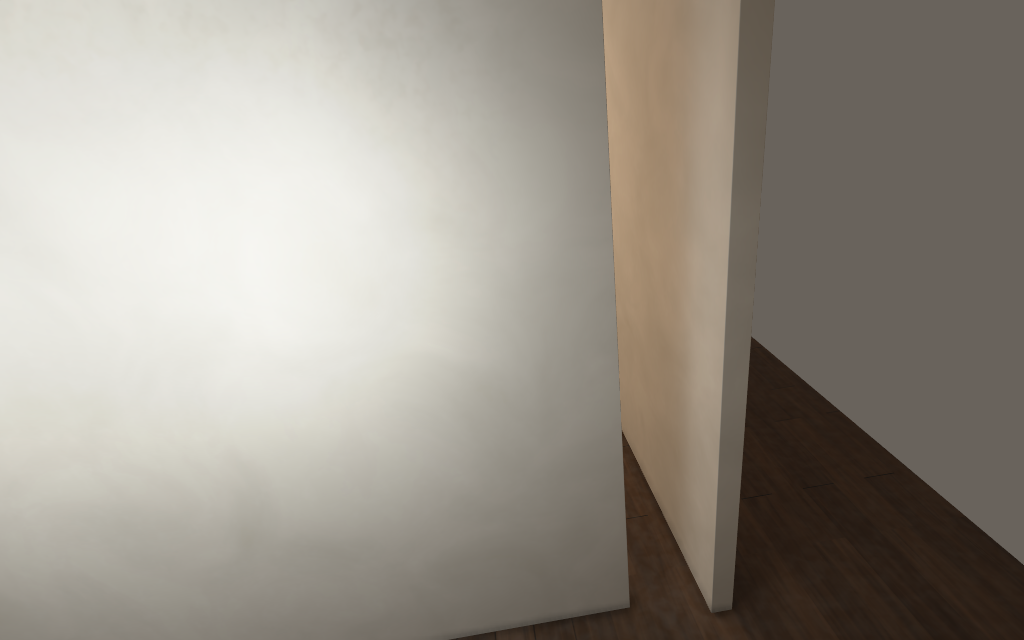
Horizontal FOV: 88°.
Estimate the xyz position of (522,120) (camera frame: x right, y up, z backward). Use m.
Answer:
(0.022, 0.426, -1.130)

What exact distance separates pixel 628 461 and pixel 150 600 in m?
1.837

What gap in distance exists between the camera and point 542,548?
1.636m

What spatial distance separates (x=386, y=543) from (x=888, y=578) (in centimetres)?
165.1

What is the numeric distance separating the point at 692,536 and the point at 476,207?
1355 mm

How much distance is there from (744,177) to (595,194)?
322 mm

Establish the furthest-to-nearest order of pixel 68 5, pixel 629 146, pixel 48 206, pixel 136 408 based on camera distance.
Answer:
pixel 629 146
pixel 136 408
pixel 48 206
pixel 68 5

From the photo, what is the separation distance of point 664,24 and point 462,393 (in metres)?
1.100

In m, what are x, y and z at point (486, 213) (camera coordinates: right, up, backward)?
(-0.058, 0.242, -1.202)

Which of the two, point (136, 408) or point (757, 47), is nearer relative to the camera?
point (757, 47)

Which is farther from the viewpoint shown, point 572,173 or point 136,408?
point 136,408

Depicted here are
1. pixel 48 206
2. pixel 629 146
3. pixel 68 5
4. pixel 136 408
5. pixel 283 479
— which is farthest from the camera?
pixel 629 146

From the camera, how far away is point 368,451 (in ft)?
4.688

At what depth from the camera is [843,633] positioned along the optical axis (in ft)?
5.320

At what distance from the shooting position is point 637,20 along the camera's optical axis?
1.572 metres

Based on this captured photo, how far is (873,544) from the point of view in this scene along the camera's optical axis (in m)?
1.889

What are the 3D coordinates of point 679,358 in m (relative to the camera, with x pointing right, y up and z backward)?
(0.525, -0.121, -1.661)

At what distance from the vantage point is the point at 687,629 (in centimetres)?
169.3

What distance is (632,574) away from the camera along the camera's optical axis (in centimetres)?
189.9

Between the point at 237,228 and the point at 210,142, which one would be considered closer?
the point at 210,142

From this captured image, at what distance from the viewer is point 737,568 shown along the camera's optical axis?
6.133ft

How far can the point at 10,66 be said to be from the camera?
1.000 meters

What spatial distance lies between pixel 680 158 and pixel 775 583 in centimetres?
145.2
